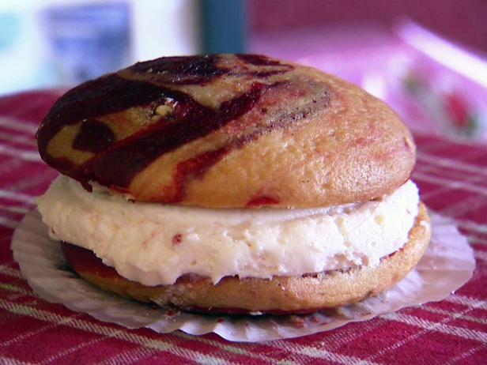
How long does the white cream filling measure from end to end? Answer in centimetres.
Answer:
It comes to about 7.1 centimeters.
What's the span of the marbled cookie top along its longest direction? Answer in centimetres.
Answer:
It's 7.5 centimeters long.
depth from camera for the marbled cookie top
Answer in centimetres.
Answer:
About 22.9 centimeters.
Length of the fluted paper cupcake wrapper? Answer in centimetres.
Answer:
Best guess, 8.9 centimeters.
Distance of the fluted paper cupcake wrapper from the lens? Answer in centimetres.
Answer:
That's 23.4 centimeters.
